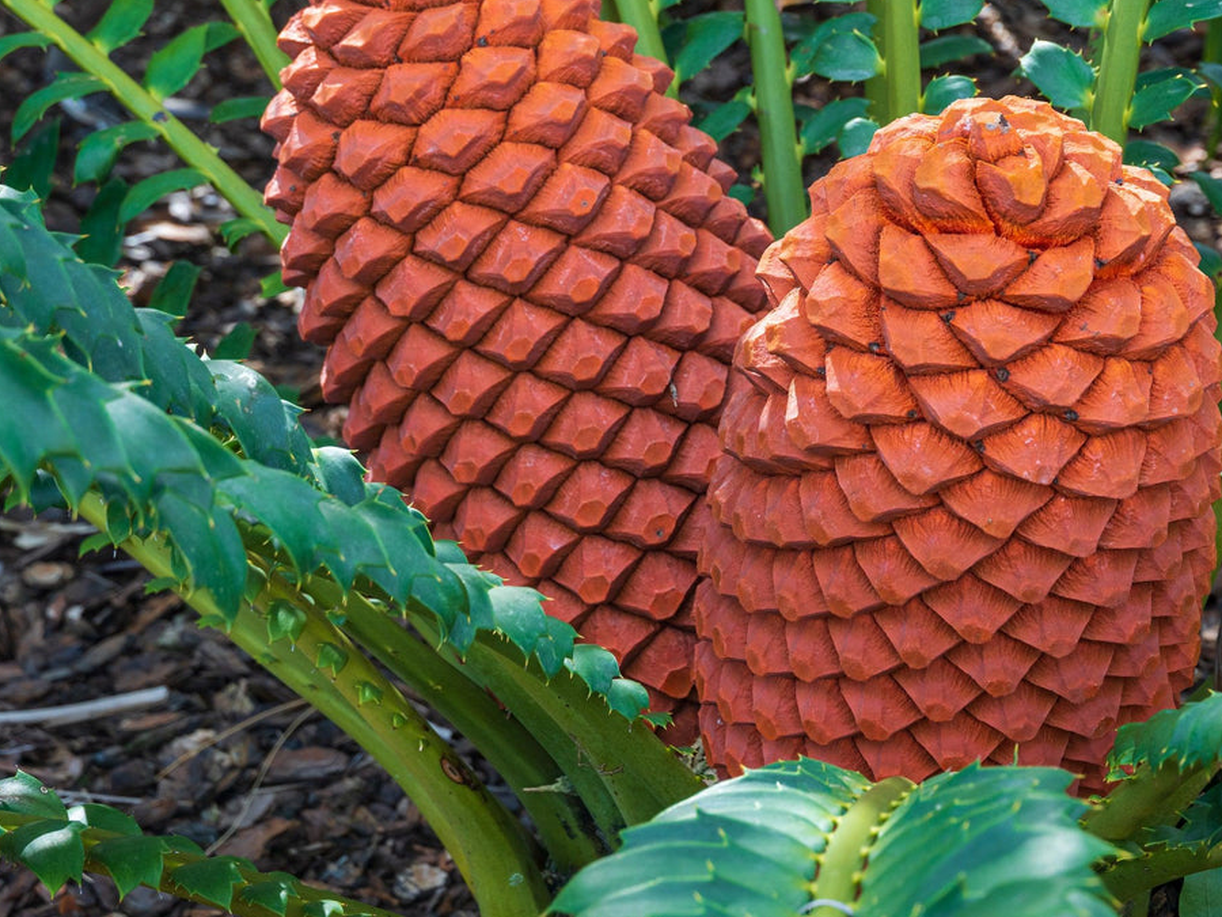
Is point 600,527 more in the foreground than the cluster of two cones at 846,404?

no

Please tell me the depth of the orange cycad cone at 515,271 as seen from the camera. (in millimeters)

I'd say 1018 mm.

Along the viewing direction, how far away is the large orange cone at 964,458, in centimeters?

That's 91.8 cm.

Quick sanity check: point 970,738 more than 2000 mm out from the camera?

no

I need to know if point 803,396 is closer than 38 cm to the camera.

no

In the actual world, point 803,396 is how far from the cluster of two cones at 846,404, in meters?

Best guess: 0.021 m.

